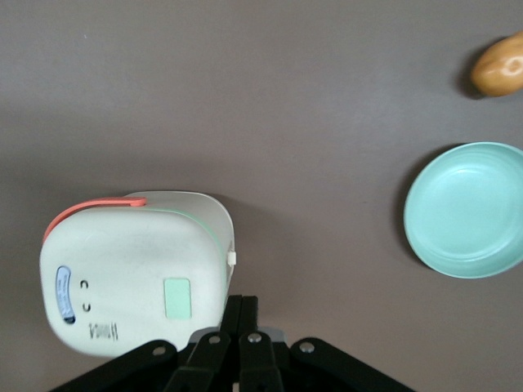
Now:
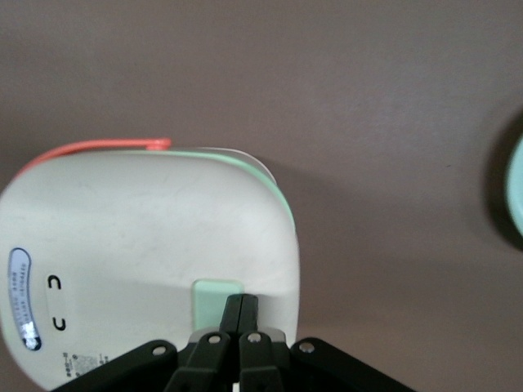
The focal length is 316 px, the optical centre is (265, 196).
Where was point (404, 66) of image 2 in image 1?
[326, 129]
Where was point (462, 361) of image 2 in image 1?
[382, 350]
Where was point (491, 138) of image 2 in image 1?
[396, 181]
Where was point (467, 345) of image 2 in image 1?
[385, 338]
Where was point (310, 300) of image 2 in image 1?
[262, 301]
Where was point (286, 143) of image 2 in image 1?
[240, 185]
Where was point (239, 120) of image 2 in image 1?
[206, 168]
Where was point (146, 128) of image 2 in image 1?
[139, 174]
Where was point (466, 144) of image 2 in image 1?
[377, 186]
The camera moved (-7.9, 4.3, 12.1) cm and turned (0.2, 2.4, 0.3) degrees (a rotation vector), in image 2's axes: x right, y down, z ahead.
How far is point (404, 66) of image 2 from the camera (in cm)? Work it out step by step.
Match in image 1: (326, 129)
Lens distortion: small
Without the rotation = (326, 129) rotated by (-0.2, -2.4, -0.3) degrees = (312, 130)
Parallax in x = 312 − 404 = -92 px
Pixels from centre = 312 − 265 = 47 px
Depth = (focal length × move right − pixels from centre × move ahead) / parallax = (316 × (-7.9) − 47 × 12.1) / (-92) = (-2496.4 − 568.7) / (-92) = -3065.1 / (-92) = 33.3 cm
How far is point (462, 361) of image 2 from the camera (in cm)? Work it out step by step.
Match in image 1: (382, 350)
Lens distortion: small
Without the rotation = (382, 350) rotated by (-0.2, -2.4, -0.3) degrees = (368, 349)
Parallax in x = 368 − 462 = -94 px
Pixels from centre = 368 − 265 = 103 px
Depth = (focal length × move right − pixels from centre × move ahead) / parallax = (316 × (-7.9) − 103 × 12.1) / (-94) = (-2496.4 − 1246.3) / (-94) = -3742.7 / (-94) = 39.8 cm
